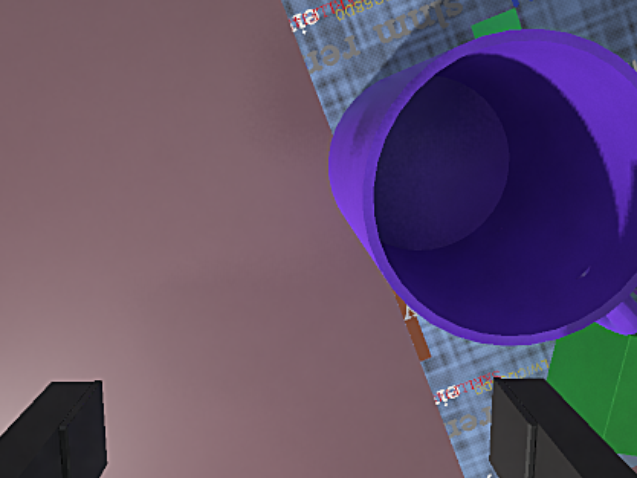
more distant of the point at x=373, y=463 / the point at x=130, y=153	point at x=373, y=463
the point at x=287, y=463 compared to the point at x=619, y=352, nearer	point at x=619, y=352
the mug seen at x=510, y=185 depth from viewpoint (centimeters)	26
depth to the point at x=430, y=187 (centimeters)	27
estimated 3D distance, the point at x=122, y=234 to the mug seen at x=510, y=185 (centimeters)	18
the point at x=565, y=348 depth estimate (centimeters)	28
